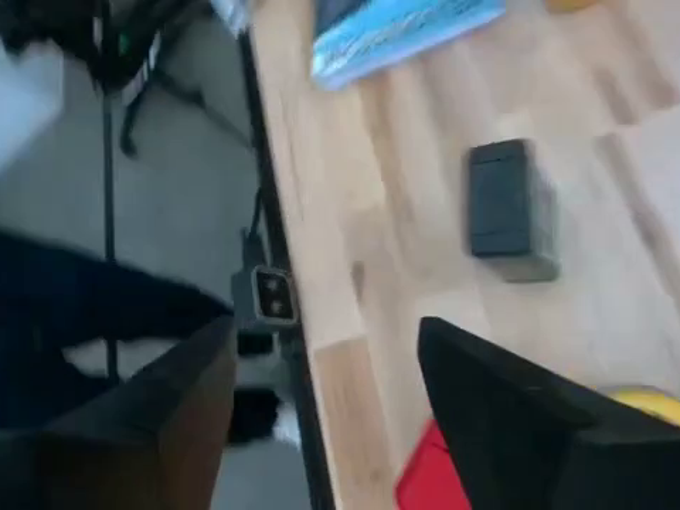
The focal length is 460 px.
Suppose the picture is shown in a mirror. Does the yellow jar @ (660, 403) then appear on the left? Yes
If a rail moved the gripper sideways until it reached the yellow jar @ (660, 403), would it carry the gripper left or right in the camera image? Right
